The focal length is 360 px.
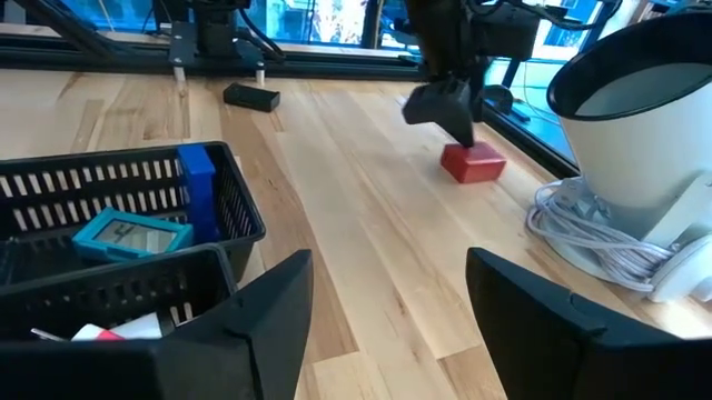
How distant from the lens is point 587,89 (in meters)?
0.29

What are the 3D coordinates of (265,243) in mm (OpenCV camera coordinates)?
(-73, 33, 269)

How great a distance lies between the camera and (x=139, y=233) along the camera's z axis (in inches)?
9.33

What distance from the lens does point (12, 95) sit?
1.220 ft

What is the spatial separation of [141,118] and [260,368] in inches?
15.90

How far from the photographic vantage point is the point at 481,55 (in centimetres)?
34.2

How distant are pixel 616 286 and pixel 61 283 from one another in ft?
1.22

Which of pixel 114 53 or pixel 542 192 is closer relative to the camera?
pixel 542 192

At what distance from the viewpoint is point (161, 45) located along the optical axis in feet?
1.69

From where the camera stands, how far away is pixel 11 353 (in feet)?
0.11

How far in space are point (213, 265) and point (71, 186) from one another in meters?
0.13

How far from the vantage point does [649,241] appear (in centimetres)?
26.4

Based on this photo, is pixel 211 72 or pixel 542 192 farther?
pixel 211 72

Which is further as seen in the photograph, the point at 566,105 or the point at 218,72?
the point at 218,72

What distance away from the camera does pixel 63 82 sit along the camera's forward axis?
0.41 meters

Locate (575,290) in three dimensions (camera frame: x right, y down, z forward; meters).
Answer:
(0.170, 0.073, 0.286)

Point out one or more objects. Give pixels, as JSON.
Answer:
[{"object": "coiled cable", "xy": [590, 223]}]

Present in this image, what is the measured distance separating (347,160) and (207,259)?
223mm
